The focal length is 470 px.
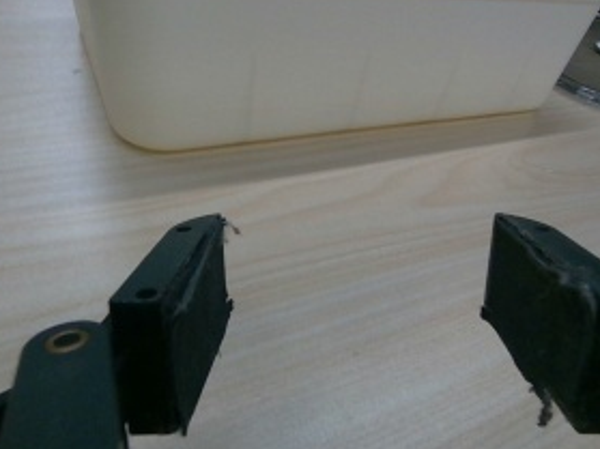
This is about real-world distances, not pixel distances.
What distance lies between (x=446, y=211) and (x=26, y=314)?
0.557 ft

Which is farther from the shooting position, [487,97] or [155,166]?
[487,97]

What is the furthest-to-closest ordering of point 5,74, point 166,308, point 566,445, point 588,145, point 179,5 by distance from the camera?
point 588,145, point 5,74, point 179,5, point 566,445, point 166,308

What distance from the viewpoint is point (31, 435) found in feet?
0.164

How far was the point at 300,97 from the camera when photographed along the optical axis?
21.5cm

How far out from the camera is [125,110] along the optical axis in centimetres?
19.9

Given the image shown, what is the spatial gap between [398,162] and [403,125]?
0.040 metres

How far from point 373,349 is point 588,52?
44.5 centimetres

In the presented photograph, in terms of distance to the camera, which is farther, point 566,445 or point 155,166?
point 155,166

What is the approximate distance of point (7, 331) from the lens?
13.3 centimetres

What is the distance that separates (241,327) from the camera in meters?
0.148

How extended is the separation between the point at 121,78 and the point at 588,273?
178 millimetres

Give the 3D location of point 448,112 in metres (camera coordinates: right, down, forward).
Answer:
(0.090, -0.068, 0.278)

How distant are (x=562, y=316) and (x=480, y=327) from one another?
9.9 centimetres

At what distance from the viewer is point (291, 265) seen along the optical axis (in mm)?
172

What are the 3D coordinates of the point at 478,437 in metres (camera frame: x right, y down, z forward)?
(0.052, 0.061, 0.133)

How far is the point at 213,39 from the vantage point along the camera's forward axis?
0.179 m

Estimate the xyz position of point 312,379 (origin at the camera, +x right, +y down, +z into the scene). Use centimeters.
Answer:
(0.4, 4.6, 13.9)

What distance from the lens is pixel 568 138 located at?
0.308 metres

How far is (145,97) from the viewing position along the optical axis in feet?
0.628

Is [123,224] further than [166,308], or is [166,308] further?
[123,224]

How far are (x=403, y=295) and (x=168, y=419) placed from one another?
4.60 inches

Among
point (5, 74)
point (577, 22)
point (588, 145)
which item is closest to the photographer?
point (5, 74)
